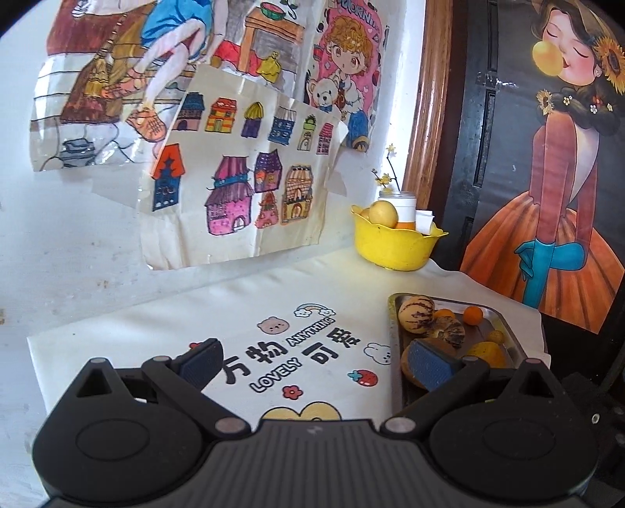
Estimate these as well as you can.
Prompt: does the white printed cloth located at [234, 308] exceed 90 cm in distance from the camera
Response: no

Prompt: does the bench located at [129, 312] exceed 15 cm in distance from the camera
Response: yes

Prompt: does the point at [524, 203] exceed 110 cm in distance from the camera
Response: no

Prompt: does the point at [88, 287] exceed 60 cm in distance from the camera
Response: no

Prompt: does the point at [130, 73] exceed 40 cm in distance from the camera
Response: no

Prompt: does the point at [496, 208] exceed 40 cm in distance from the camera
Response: yes

